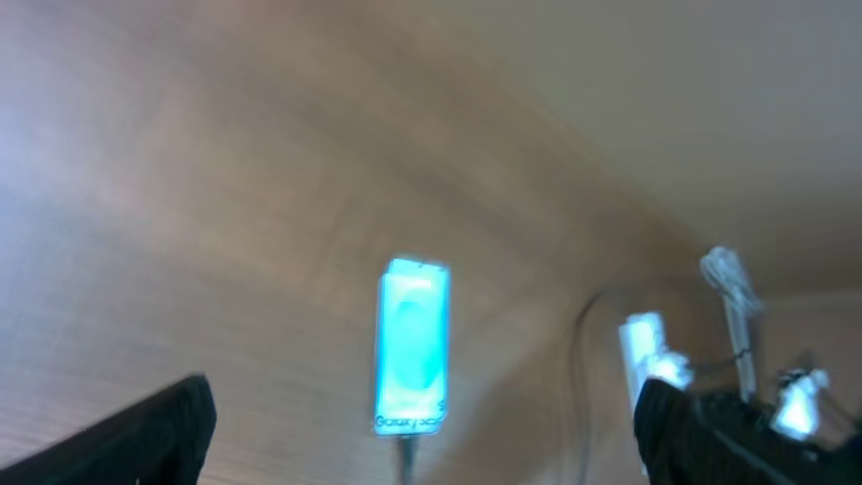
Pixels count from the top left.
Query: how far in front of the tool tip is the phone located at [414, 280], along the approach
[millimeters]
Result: 299 millimeters
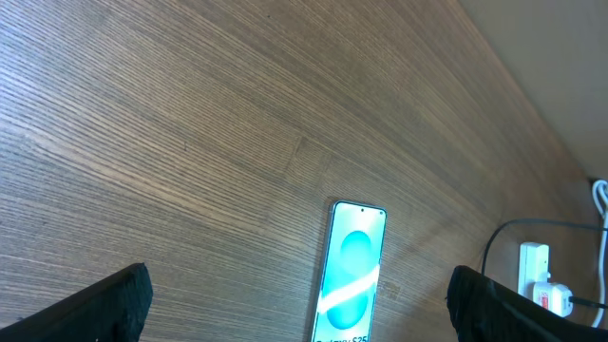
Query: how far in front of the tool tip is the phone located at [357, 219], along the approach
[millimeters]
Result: 179 millimeters
